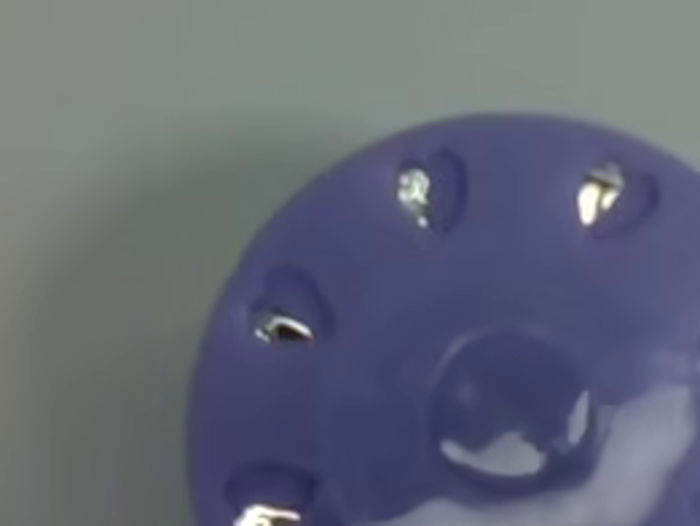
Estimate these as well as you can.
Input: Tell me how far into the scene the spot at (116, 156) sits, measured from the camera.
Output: It's 25.9cm away.
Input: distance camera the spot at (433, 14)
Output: About 26.3cm.
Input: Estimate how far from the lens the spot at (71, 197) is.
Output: It's 25.8cm away.
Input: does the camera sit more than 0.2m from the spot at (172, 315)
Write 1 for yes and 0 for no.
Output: 1
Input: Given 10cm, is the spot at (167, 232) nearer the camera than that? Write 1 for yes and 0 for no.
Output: 0
